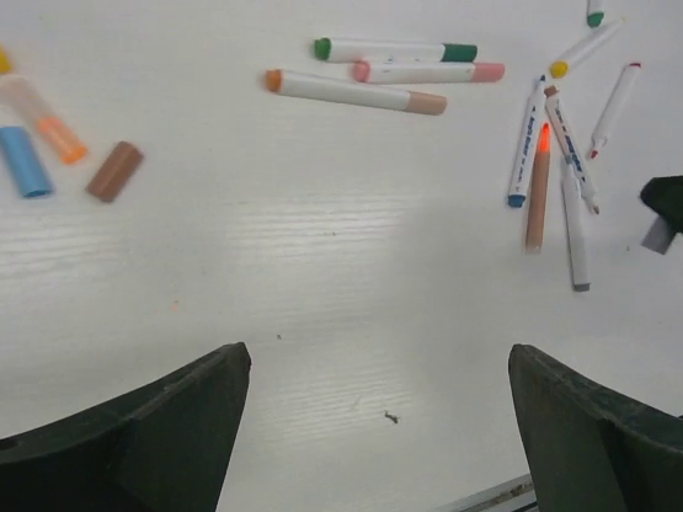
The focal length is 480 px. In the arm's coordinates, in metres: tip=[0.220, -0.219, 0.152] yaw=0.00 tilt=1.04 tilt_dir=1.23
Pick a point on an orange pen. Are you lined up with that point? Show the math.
Orange pen: at (534, 234)
Where the gripper would land, going straight down: (263, 344)
Gap right in the picture: about 0.204 m
Gap up in the picture: about 0.080 m
Picture right, in the arm's axes = (cos(yaw), sin(yaw)) = (cos(0.00), sin(0.00)) = (1.000, 0.000)
Picture up, in the arm's axes = (-sin(yaw), cos(yaw)) = (0.000, 1.000)
Move = gap right * picture right + gap up * picture up = 0.204 * (1.000, 0.000) + 0.080 * (0.000, 1.000) = (0.204, 0.080) m
Goal = tip + move = (0.220, -0.219) + (0.204, 0.080) = (0.424, -0.139) m
Length of the move = sqrt(0.204^2 + 0.080^2) = 0.219 m
Lined up (within 0.02 m)? 0.219 >= 0.02, so no
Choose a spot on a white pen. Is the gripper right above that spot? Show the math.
White pen: at (534, 110)
Where the gripper would land, going straight down: (263, 344)
Gap right in the picture: about 0.204 m
Gap up in the picture: about 0.178 m
Picture right, in the arm's axes = (cos(yaw), sin(yaw)) = (cos(0.00), sin(0.00)) = (1.000, 0.000)
Picture up, in the arm's axes = (-sin(yaw), cos(yaw)) = (0.000, 1.000)
Move = gap right * picture right + gap up * picture up = 0.204 * (1.000, 0.000) + 0.178 * (0.000, 1.000) = (0.204, 0.178) m
Goal = tip + move = (0.220, -0.219) + (0.204, 0.178) = (0.424, -0.041) m
Length of the move = sqrt(0.204^2 + 0.178^2) = 0.271 m
Lined up (within 0.02 m)? 0.271 >= 0.02, so no
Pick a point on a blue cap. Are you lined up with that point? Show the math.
Blue cap: at (28, 172)
Where the gripper would land, going straight down: (263, 344)
Gap right in the picture: about -0.110 m
Gap up in the picture: about 0.081 m
Picture right, in the arm's axes = (cos(yaw), sin(yaw)) = (cos(0.00), sin(0.00)) = (1.000, 0.000)
Picture up, in the arm's axes = (-sin(yaw), cos(yaw)) = (0.000, 1.000)
Move = gap right * picture right + gap up * picture up = -0.110 * (1.000, 0.000) + 0.081 * (0.000, 1.000) = (-0.110, 0.081) m
Goal = tip + move = (0.220, -0.219) + (-0.110, 0.081) = (0.110, -0.138) m
Length of the move = sqrt((-0.110)^2 + 0.081^2) = 0.137 m
Lined up (within 0.02 m)? 0.137 >= 0.02, so no
